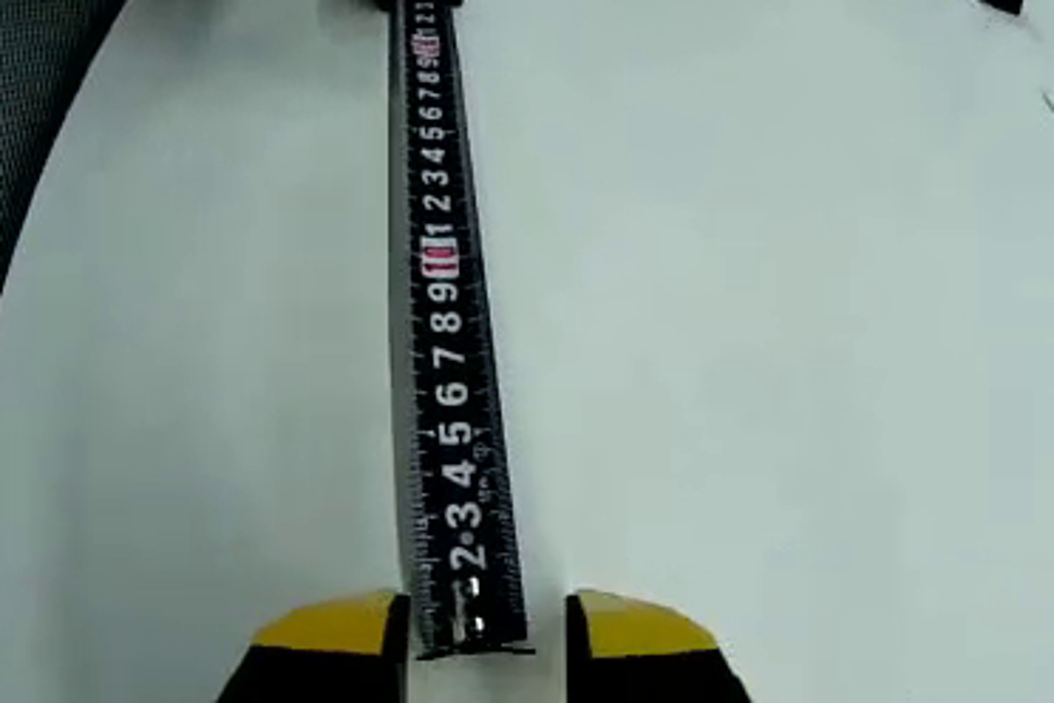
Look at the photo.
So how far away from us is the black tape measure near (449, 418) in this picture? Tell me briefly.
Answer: The black tape measure near (449, 418) lies at roughly 5.5 in from the camera.
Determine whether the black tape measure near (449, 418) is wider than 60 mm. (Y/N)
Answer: N.
